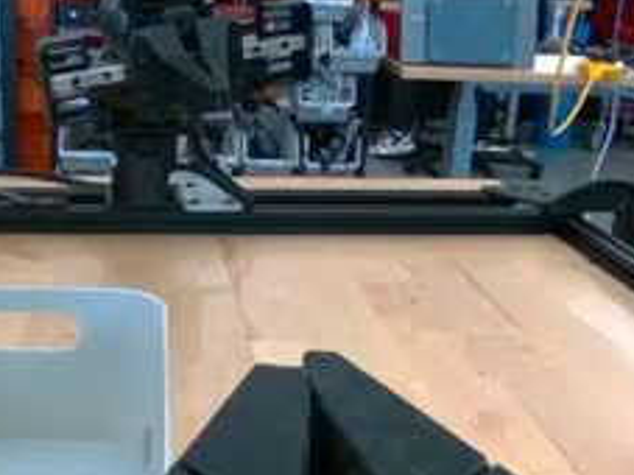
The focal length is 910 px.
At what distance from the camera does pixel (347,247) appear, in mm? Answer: 753 millimetres
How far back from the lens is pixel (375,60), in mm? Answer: 2347 millimetres
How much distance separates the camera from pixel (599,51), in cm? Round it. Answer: 269 centimetres
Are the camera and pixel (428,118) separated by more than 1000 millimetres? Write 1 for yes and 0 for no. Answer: 1
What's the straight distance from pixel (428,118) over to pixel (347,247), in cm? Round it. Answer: 230 centimetres
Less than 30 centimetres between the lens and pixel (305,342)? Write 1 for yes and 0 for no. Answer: 0
